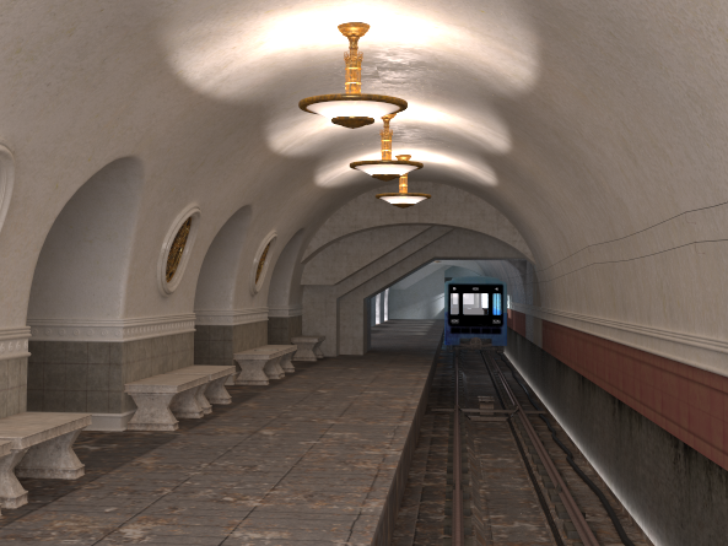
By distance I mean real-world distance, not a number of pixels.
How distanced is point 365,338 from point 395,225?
12.7 ft

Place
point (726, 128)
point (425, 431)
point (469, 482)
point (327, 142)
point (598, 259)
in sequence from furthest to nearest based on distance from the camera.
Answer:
1. point (425, 431)
2. point (327, 142)
3. point (469, 482)
4. point (598, 259)
5. point (726, 128)

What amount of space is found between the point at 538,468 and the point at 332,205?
911 centimetres

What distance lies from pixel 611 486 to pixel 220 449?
6153 mm

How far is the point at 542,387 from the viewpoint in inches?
1034

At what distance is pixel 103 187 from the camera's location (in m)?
11.4

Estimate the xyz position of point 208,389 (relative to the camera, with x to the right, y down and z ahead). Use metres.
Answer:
(-2.14, 1.60, 14.99)

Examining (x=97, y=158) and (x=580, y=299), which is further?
(x=580, y=299)

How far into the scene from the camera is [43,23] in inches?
278

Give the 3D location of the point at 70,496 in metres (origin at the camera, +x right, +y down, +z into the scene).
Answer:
(-2.20, 1.67, 8.19)

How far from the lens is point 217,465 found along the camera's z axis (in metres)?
9.72

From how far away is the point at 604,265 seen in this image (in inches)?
537

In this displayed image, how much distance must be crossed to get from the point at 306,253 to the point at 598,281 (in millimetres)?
10912

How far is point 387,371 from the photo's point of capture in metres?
21.5

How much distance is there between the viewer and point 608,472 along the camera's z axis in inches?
587

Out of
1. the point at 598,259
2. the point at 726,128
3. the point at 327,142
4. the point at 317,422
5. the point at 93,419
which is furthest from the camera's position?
the point at 327,142

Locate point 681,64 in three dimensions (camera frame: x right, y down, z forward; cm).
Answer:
(189, -125, 651)

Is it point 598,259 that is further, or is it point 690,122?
point 598,259

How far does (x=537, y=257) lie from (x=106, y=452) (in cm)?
1419

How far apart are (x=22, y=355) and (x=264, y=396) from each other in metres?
7.09

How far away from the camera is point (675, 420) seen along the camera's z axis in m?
9.82

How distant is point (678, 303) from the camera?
9511mm

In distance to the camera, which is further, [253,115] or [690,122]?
[253,115]
